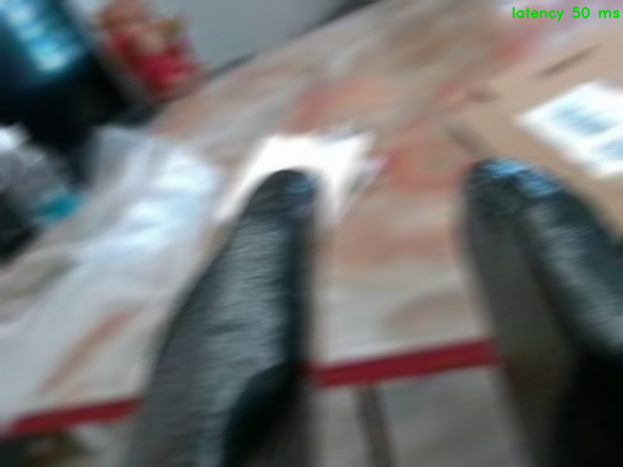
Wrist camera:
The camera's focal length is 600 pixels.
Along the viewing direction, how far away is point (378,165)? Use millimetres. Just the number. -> 392
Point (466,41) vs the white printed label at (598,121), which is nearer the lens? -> white printed label at (598,121)
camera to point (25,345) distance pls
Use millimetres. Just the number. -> 433
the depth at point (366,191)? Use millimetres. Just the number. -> 368
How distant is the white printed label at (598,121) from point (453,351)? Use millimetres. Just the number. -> 148
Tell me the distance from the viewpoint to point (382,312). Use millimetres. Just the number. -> 257
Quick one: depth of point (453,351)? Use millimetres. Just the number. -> 224
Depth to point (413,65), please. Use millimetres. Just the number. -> 545
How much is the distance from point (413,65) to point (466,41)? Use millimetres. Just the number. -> 51
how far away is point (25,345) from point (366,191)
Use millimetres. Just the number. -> 268
